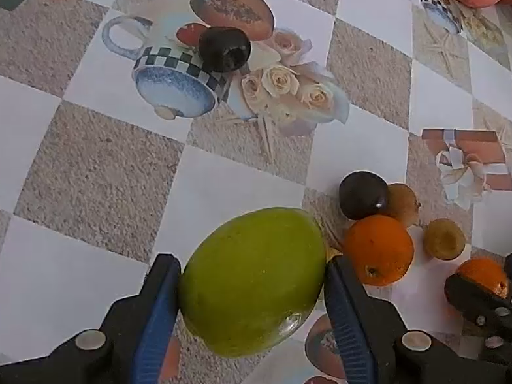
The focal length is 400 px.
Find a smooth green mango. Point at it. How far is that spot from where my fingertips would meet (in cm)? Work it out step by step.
Where the fingertips would meet: at (247, 262), depth ≈ 13.1 cm
Smooth green mango: at (251, 280), depth ≈ 10.3 cm
Forward = object depth - fingertip depth = 10.3 - 13.1 = -2.8 cm
Right of the fingertips ≈ 0.1 cm
Down from the fingertips ≈ -0.2 cm
Total distance = √(forward² + right² + down²) = √((-2.8)² + 0.1² + (-0.2)²) = 2.8 cm
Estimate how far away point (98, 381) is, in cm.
6.6
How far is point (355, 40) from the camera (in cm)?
25.9
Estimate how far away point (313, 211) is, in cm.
21.0
